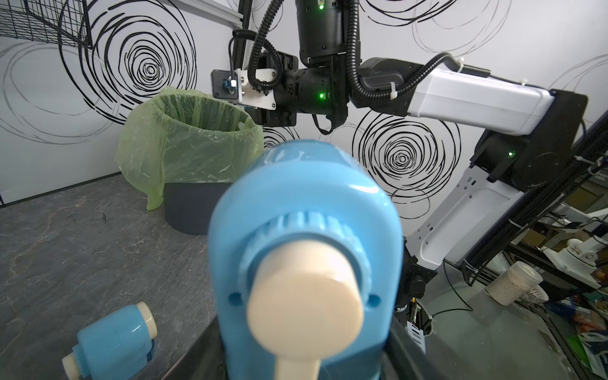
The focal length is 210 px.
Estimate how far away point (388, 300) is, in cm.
6.8
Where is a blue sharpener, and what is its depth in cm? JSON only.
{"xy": [306, 263], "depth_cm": 5.2}
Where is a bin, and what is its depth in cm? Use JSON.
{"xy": [190, 147], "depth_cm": 35.5}
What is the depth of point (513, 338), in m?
0.558
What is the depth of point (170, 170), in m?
0.370
